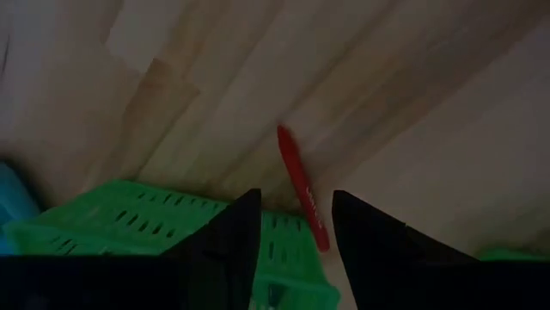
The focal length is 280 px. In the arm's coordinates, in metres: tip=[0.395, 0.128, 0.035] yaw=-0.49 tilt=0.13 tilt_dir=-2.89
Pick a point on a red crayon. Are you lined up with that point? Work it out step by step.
Red crayon: pixel (301, 185)
Where the gripper would land: (304, 156)
Gap right in the image ≈ -0.001 m
Gap up in the image ≈ -0.017 m
Image right, in the arm's axes = (cos(yaw), sin(yaw)) = (cos(-0.49), sin(-0.49)) = (0.882, -0.471)
Image up, in the arm's axes = (-sin(yaw), cos(yaw)) = (0.471, 0.882)
Move = gap right × image right + gap up × image up = -0.001 × (0.882, -0.471) + (-0.017) × (0.471, 0.882) = (-0.009, -0.015) m
New position = tip + move = (0.395, 0.128) + (-0.009, -0.015) = (0.386, 0.113) m
Distance to move = √((-0.009)² + (-0.015)²) = 0.017 m
Lined up (within 0.02 m)? 0.017 < 0.02, so yes
